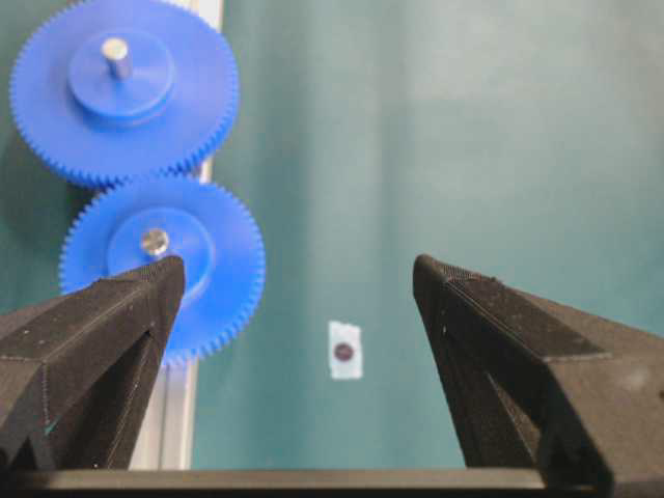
### Checking: how far is the spot at pixel (x=303, y=352) from my camera right now? (in meters) Round it.
About 0.36 metres.

### How far does the spot at pixel (x=399, y=304) lie from the point of view of this shot? (in meters) Round it.
About 0.38 metres.

### For this image, determine the depth of the spot at pixel (x=392, y=269). (in meters) Round it.
About 0.39 metres.

